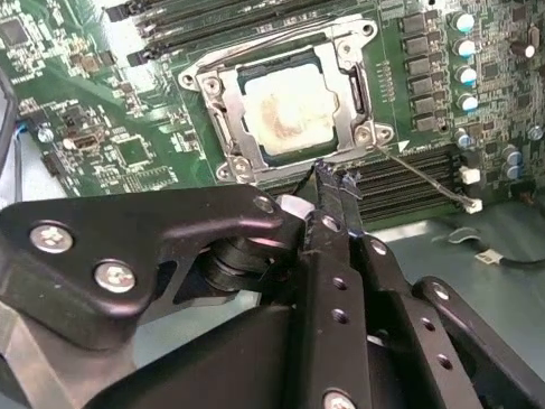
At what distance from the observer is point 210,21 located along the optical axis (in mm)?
216

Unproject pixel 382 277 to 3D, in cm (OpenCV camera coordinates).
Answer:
(2.7, 1.8, 10.9)

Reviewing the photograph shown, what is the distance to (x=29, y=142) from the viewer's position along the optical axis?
0.887 feet

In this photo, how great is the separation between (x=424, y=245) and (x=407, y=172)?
0.046m

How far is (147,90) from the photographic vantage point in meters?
0.237

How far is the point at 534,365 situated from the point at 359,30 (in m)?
0.169

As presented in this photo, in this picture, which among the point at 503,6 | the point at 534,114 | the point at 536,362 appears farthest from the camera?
the point at 534,114

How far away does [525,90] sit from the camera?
0.228m

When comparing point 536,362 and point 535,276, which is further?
point 535,276

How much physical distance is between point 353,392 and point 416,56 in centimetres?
19.6

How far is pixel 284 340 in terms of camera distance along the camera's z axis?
0.257 ft

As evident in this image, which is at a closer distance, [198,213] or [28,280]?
[28,280]

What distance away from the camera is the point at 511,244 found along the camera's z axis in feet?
0.767

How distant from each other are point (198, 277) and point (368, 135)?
157 millimetres

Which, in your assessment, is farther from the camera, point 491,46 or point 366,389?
point 491,46

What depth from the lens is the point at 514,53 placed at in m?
0.217

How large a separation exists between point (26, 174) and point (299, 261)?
0.241 meters

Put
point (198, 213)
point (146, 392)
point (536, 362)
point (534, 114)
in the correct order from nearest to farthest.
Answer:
point (146, 392) → point (198, 213) → point (536, 362) → point (534, 114)

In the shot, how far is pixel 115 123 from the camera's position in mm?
247

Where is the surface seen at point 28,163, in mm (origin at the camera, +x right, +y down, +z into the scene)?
(-148, -25, 277)

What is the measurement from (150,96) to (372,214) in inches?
5.61

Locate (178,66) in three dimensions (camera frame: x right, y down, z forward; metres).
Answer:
(-0.047, -0.070, 0.230)

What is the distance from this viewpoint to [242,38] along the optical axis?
220 mm
